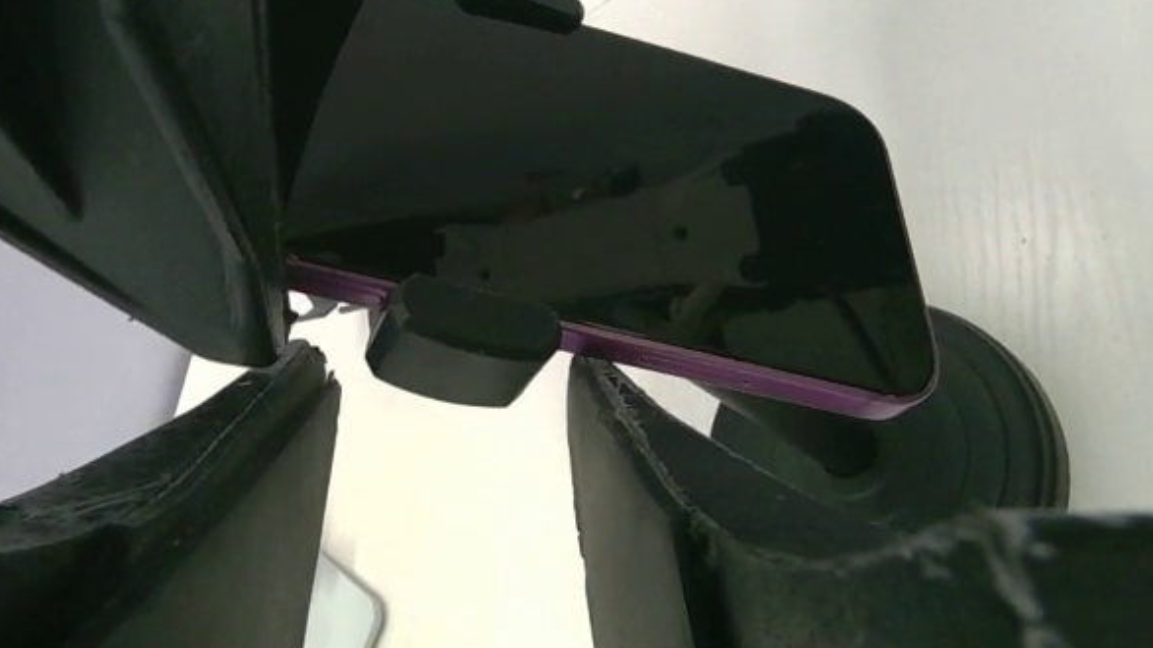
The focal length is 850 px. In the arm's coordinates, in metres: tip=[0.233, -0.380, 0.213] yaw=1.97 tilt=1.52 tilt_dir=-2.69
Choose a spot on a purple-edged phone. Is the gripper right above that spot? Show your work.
Purple-edged phone: at (586, 173)
Where the gripper would land: (446, 356)
Offset right in the image ≈ 0.035 m
Offset up in the image ≈ 0.020 m
Image right, in the arm's axes = (cos(yaw), sin(yaw)) = (cos(1.97), sin(1.97)) = (-0.389, 0.921)
Image up, in the arm's axes = (-sin(yaw), cos(yaw)) = (-0.921, -0.389)
Move = offset right × image right + offset up × image up = 0.035 × (-0.389, 0.921) + 0.020 × (-0.921, -0.389) = (-0.032, 0.024) m
New position = tip + move = (0.233, -0.380) + (-0.032, 0.024) = (0.201, -0.356) m
Length of the move = √((-0.032)² + 0.024²) = 0.040 m
Lined up (within 0.02 m)? 0.040 ≥ 0.02, so no
